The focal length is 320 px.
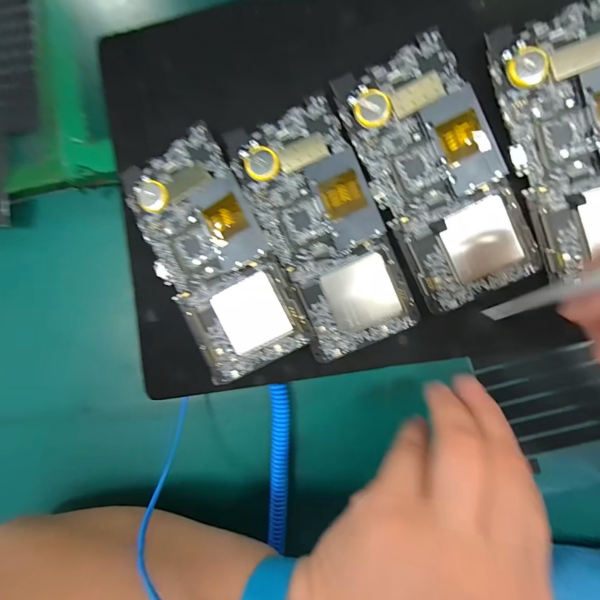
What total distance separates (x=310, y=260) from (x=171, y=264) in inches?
3.66

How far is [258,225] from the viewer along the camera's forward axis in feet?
0.653

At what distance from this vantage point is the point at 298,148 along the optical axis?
0.199 meters

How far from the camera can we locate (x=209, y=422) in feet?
0.776

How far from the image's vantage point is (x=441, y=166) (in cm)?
19.3

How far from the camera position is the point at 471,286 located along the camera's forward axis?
0.199 meters

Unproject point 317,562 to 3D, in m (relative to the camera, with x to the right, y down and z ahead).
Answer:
(0.008, 0.112, 0.136)

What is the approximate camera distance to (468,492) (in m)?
0.124

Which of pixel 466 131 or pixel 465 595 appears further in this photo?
pixel 466 131

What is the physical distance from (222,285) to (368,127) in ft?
0.437

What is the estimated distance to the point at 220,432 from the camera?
0.240 meters

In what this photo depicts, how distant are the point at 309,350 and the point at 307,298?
0.034 m

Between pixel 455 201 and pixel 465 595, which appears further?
pixel 455 201

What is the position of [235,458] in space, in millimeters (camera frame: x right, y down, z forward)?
(-49, 121, 242)

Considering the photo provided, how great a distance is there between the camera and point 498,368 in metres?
0.211

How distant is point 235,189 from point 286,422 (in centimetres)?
15.8

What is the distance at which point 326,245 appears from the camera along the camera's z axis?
0.666ft

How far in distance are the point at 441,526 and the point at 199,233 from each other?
195 mm

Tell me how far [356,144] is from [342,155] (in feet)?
0.034

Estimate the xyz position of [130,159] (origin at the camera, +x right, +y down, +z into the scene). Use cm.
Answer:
(-11.4, -9.4, 21.3)
